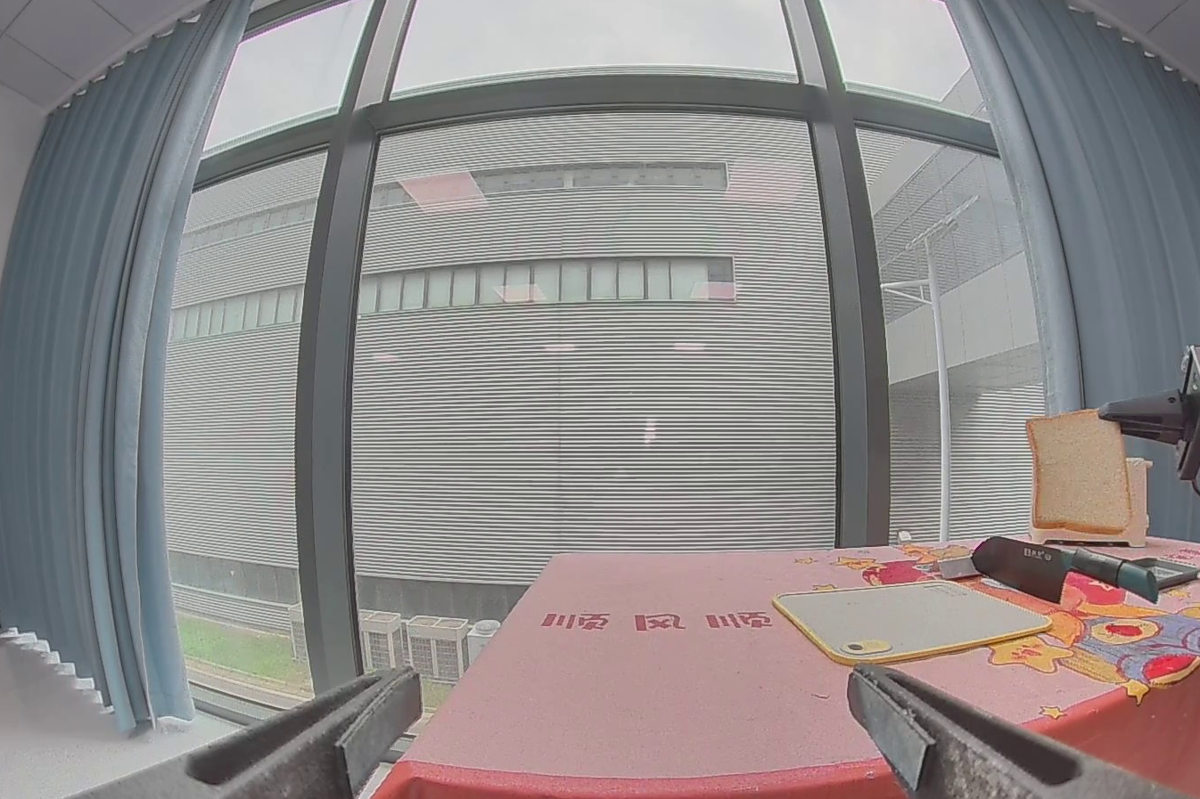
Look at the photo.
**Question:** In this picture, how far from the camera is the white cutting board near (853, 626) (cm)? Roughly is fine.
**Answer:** 39

